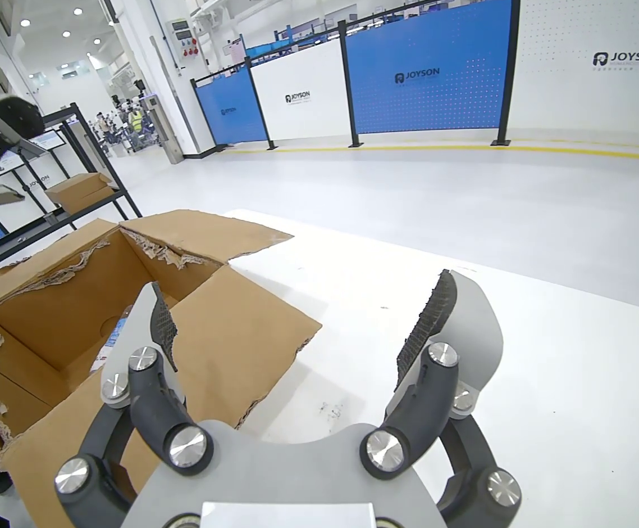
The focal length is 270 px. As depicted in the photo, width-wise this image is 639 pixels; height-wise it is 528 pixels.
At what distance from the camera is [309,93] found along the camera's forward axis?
2.988m

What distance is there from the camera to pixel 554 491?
21.8 cm

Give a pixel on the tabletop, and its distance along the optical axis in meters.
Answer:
[514, 342], 0.329 meters

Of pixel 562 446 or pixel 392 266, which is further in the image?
pixel 392 266

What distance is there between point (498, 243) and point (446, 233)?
259 millimetres

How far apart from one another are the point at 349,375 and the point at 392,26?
2913 millimetres

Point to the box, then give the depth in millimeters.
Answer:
(246, 325), 234 millimeters

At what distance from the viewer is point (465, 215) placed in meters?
1.635

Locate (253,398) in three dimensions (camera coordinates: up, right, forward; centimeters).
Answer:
(-10.1, -5.2, 19.2)

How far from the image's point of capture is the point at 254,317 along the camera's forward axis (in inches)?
9.40

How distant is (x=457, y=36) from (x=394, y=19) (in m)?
0.611

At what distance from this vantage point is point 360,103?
277.9 centimetres

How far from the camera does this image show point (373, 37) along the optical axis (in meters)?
2.375

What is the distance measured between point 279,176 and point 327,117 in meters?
0.944

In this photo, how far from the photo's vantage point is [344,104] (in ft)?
9.442

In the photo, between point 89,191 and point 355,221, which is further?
point 355,221

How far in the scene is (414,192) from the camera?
1.981 metres

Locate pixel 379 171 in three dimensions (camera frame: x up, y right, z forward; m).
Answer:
(0.781, 0.481, 2.385)

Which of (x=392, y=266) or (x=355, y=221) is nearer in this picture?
(x=392, y=266)
